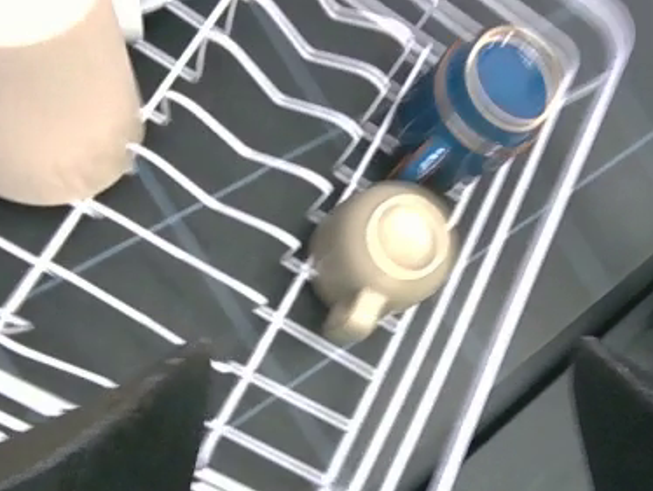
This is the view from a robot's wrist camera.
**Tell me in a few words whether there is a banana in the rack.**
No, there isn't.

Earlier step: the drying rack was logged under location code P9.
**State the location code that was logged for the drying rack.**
The drying rack was logged under location code P9.

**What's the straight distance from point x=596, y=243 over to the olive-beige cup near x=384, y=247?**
19.9 centimetres

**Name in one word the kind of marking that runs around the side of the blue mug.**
Band

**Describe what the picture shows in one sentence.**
A white wire dish rack holds a blue mug, a small beige cup and a larger beige vessel, with dark gripper fingers blurred at the bottom edge.

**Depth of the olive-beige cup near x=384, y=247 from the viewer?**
31.8 centimetres

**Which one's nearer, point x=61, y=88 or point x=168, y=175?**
point x=61, y=88

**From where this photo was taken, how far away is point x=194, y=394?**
14.0 centimetres

